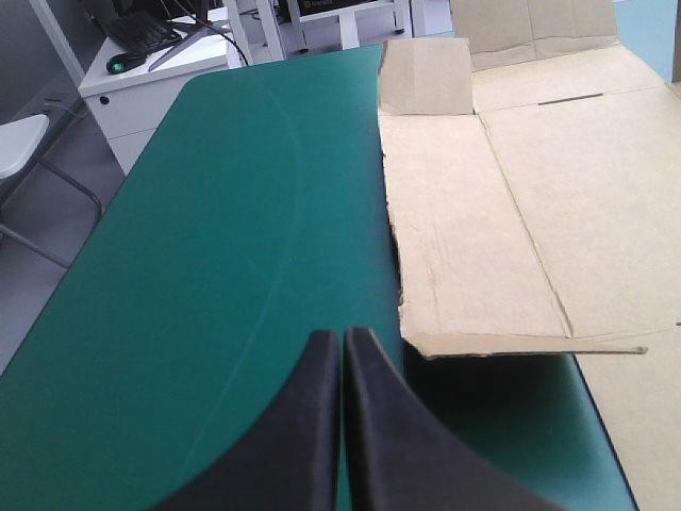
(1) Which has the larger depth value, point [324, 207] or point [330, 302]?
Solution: point [324, 207]
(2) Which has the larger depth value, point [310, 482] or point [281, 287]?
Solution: point [281, 287]
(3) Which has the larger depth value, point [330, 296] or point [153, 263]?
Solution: point [153, 263]
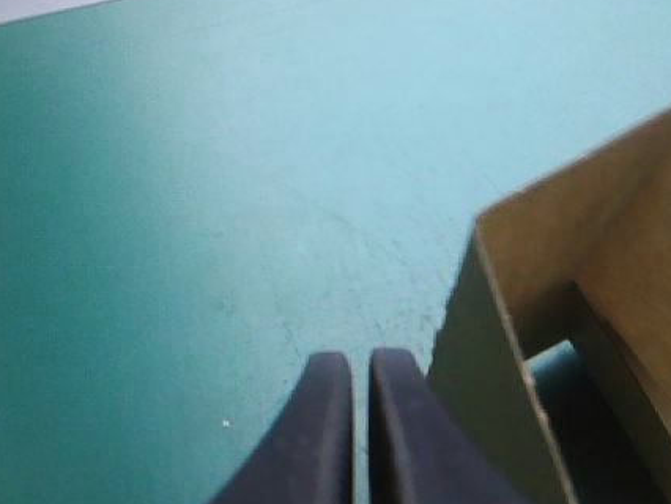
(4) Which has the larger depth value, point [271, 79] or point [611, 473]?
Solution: point [271, 79]
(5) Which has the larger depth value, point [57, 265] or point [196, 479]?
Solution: point [57, 265]
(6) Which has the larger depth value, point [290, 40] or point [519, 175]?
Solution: point [290, 40]
